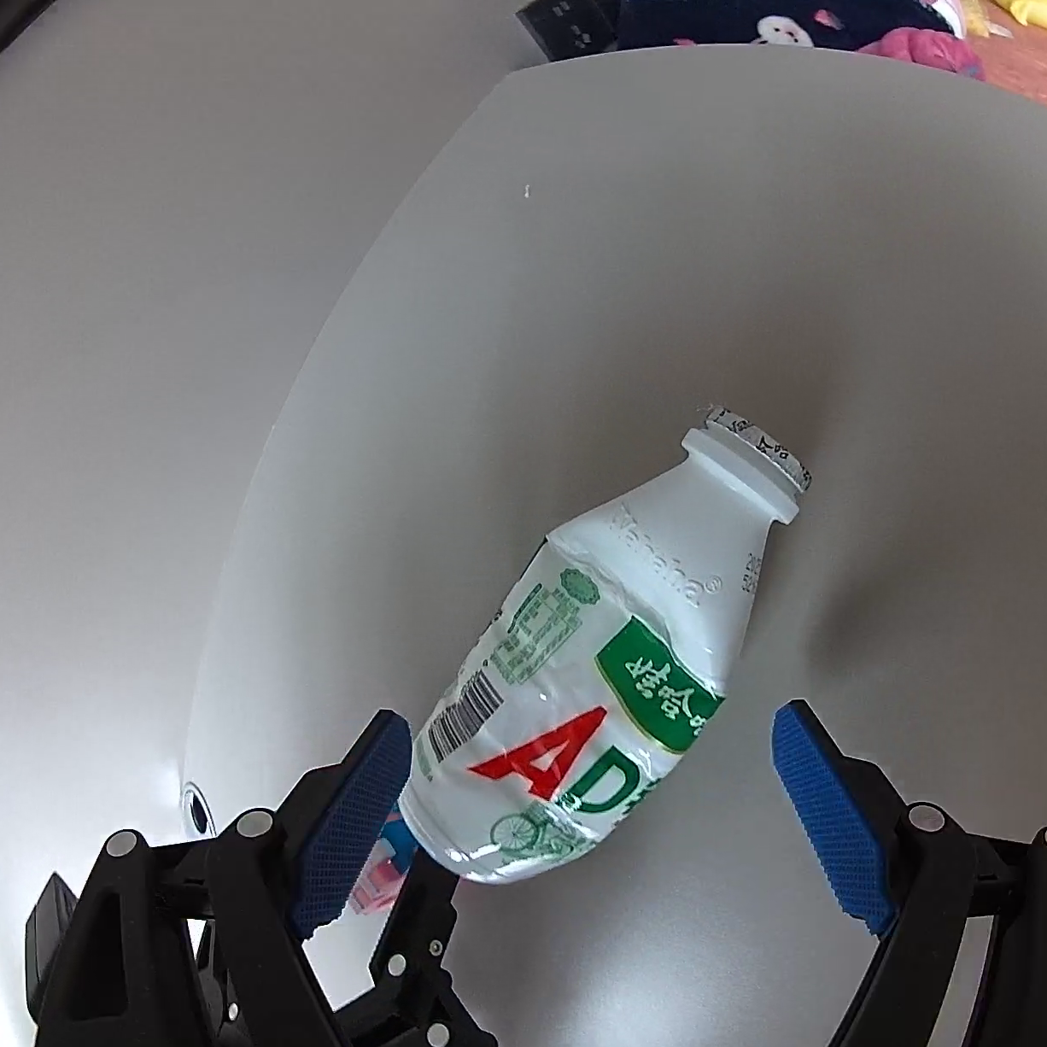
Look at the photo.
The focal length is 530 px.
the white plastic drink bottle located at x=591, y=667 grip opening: 5.7 cm
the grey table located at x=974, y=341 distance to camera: 11.6 cm
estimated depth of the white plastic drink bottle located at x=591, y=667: 11.6 cm
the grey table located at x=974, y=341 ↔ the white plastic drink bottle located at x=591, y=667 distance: 14.9 cm
